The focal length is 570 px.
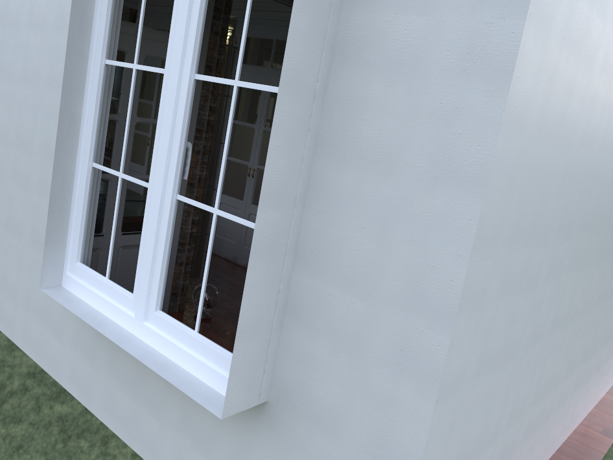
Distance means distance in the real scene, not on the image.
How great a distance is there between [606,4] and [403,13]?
0.91 m

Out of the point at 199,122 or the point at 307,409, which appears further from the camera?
the point at 199,122

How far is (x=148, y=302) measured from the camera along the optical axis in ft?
8.98

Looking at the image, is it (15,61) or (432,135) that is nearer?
(432,135)

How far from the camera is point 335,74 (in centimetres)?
214

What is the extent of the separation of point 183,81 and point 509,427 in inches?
87.5

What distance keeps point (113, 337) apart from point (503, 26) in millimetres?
2139

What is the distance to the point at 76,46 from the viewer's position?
114 inches

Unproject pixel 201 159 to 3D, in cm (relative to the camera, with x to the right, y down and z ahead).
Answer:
(-86, -58, 469)

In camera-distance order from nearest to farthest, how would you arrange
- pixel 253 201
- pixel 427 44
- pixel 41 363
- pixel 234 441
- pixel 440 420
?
pixel 427 44, pixel 440 420, pixel 234 441, pixel 41 363, pixel 253 201

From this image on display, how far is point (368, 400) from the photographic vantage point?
2.12m

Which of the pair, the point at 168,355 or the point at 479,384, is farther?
the point at 168,355

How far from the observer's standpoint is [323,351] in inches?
88.2

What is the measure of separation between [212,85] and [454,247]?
3196mm

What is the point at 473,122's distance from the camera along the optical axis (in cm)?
181

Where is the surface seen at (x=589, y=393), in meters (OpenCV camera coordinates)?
(2.10, 1.21, 4.36)

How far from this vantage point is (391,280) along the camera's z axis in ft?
6.67

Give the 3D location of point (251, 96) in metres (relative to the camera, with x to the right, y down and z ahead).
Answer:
(-0.62, -1.51, 6.40)

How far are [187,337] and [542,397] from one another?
195 cm

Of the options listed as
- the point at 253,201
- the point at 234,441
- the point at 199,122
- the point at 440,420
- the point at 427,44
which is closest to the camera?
the point at 427,44

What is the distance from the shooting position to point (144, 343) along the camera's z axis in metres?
2.73

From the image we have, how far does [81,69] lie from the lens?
295 cm

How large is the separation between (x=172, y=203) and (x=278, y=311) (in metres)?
0.73
